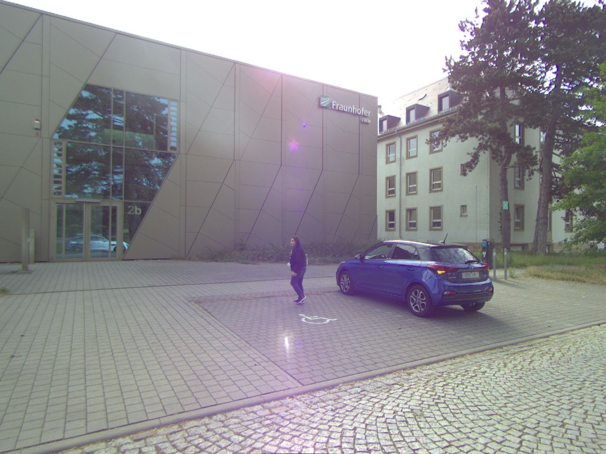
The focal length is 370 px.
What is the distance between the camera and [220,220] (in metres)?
18.9

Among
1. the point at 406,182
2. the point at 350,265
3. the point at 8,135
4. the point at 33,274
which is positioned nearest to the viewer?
the point at 350,265

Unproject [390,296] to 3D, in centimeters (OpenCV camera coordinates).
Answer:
(212, 162, 901)

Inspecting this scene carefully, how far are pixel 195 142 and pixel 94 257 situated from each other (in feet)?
22.4

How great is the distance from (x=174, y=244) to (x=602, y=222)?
1768 centimetres

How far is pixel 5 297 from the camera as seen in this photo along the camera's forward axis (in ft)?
25.7

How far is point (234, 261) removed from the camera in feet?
52.1

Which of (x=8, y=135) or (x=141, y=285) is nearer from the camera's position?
(x=141, y=285)

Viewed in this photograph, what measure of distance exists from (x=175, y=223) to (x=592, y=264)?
18.8 meters

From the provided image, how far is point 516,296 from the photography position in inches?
382

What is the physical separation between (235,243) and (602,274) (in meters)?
15.3

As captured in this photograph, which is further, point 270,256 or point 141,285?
point 270,256

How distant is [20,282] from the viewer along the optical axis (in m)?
9.83

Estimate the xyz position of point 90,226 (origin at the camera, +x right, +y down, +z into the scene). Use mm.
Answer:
(-9172, -33, 15958)

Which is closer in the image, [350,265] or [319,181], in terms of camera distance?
[350,265]

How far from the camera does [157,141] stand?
3899 centimetres

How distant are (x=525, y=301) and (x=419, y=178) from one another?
28.8 meters

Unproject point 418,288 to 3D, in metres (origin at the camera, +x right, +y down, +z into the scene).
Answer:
(2.32, 1.18, 7.49)

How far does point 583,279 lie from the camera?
43.3 feet

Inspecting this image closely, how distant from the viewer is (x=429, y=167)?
3539 cm

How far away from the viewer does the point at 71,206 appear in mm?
15662

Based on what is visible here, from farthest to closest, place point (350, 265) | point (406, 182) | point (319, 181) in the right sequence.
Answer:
point (406, 182) → point (319, 181) → point (350, 265)

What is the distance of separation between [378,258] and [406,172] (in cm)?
3108
